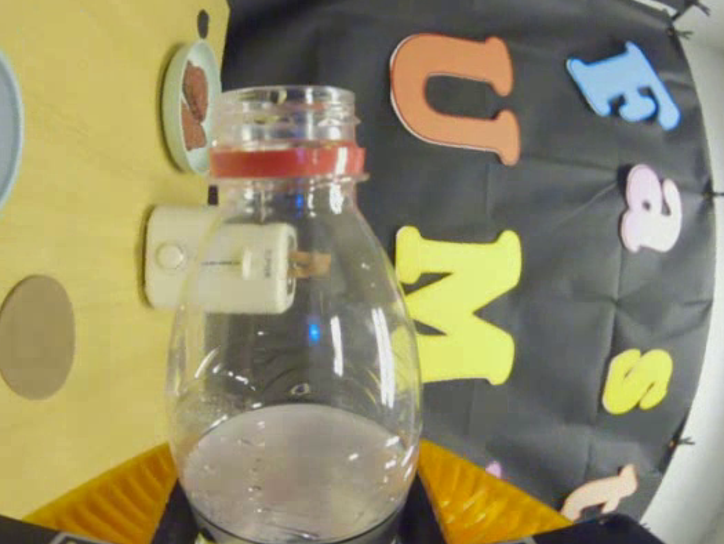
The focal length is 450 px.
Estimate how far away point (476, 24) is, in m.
0.856
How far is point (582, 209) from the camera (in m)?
0.870
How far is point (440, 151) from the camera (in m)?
0.839
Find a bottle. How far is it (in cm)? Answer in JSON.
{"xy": [295, 376], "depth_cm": 9.0}
